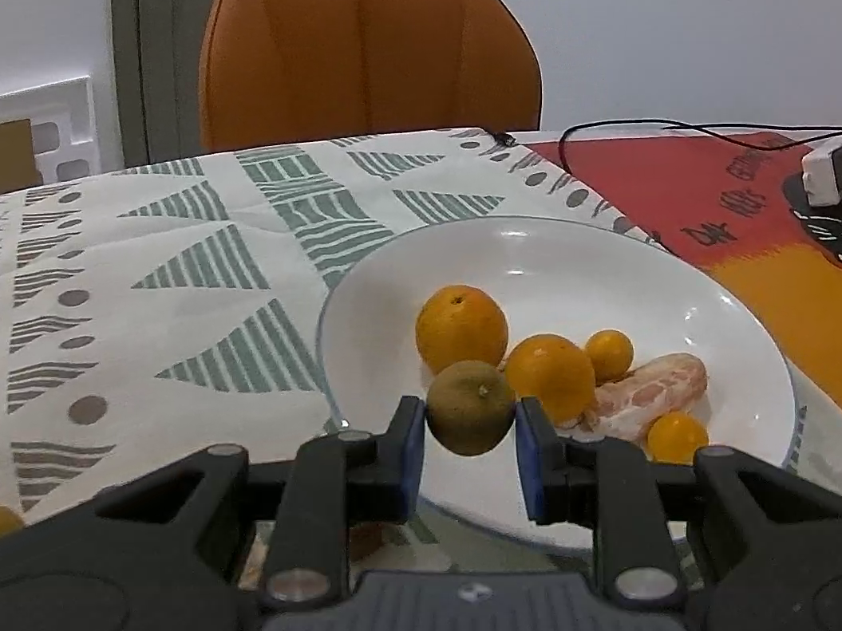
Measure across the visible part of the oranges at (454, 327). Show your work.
Physical size ≈ 4.0 cm
Edge pixels: (415, 333), (506, 321)
Apparent size = √((506 - 415)² + (333 - 321)²) = 92 px
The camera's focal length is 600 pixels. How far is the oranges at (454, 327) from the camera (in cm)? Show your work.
Distance from the camera = focal length · physical size / apparent size = 600 · 4.0 / 92 = 26.1 cm
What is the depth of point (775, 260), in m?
0.43
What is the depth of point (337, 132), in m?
0.74
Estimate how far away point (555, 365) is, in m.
0.23
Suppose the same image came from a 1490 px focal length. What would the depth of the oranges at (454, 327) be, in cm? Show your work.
Distance from the camera = focal length · physical size / apparent size = 1490 · 4.0 / 92 = 64.8 cm
